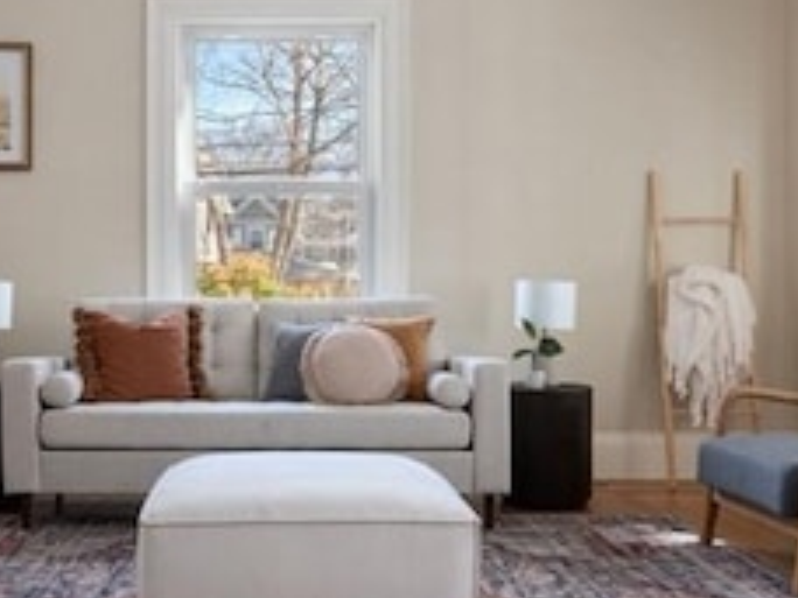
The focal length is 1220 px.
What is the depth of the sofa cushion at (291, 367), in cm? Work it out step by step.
Endpoints: (299, 324), (283, 402)
Real size ≈ 34.7 cm
Size in pixels = sqrt((299 - 283)^2 + (402 - 324)^2) = 80 px
Distance from the camera = focal length * real size / size in pixels = 1220 * 34.7 / 80 = 529.2 cm
